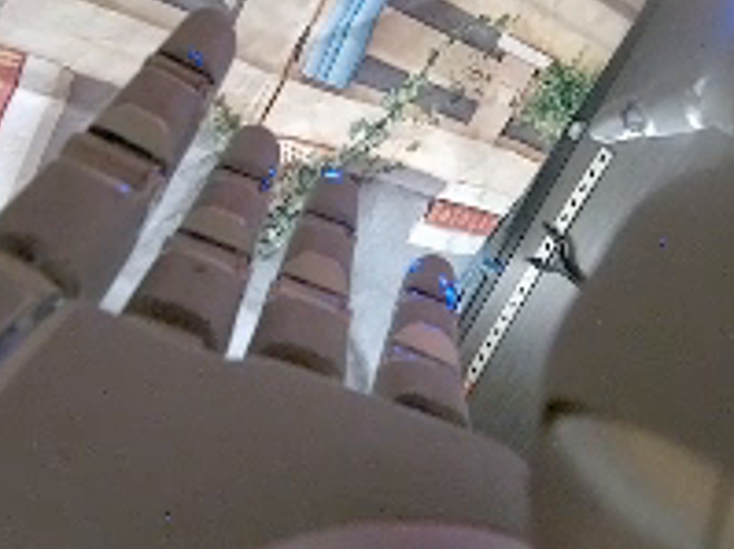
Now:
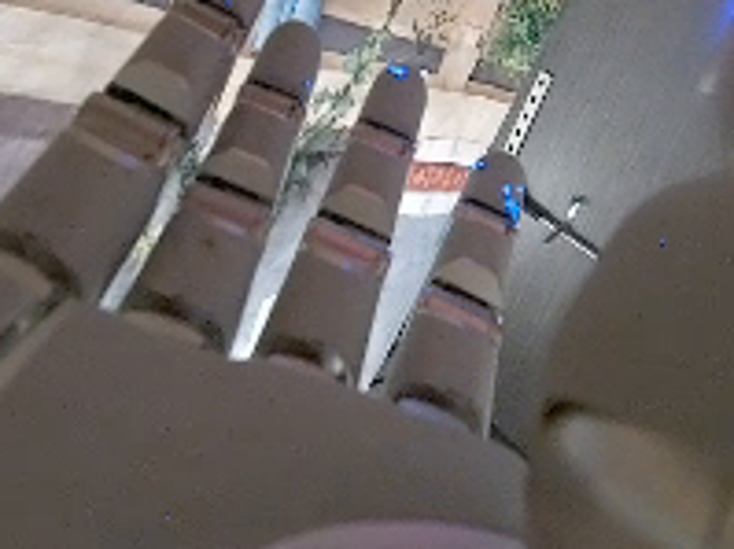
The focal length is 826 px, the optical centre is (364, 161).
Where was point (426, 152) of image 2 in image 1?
[453, 194]
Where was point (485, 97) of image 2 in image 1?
[515, 153]
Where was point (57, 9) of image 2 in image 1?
[142, 17]
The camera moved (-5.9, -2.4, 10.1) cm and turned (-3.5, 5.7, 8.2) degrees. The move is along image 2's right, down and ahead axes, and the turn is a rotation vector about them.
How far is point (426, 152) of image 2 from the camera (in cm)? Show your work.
Same point in image 1: (453, 194)
Lens distortion: small
With the camera's turn undone = (453, 194) rotated by (3.5, -5.7, -8.2) degrees = (371, 137)
Disparity in x = 371 − 426 = -55 px
Pixels from centre = 371 − 364 = 7 px
Depth = (focal length × move right − pixels from centre × move ahead) / disparity = (826 × (-5.9) − 7 × 10.1) / (-55) = (-4873.4 − 70.7) / (-55) = -4944.1 / (-55) = 89.9 cm
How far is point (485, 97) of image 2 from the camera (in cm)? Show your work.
Same point in image 1: (515, 153)
Lens distortion: small
With the camera's turn undone = (515, 153) rotated by (3.5, -5.7, -8.2) degrees = (426, 88)
Disparity in x = 426 − 485 = -59 px
Pixels from centre = 426 − 364 = 62 px
Depth = (focal length × move right − pixels from centre × move ahead) / disparity = (826 × (-5.9) − 62 × 10.1) / (-59) = (-4873.4 − 626.2) / (-59) = -5499.6 / (-59) = 93.2 cm
